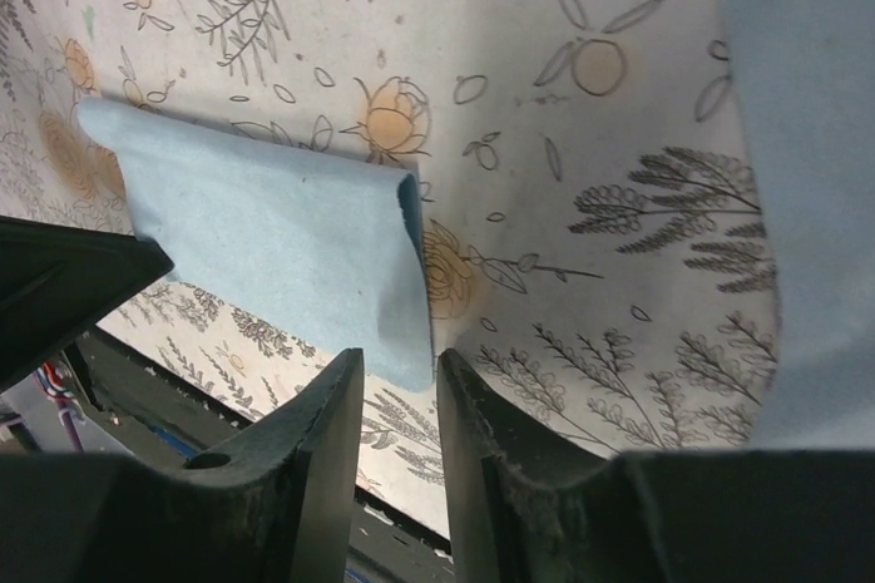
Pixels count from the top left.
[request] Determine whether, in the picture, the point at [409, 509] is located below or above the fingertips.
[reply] below
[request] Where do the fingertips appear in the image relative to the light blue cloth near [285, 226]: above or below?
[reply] below
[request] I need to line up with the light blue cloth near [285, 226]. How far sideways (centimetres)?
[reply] 3.4 left
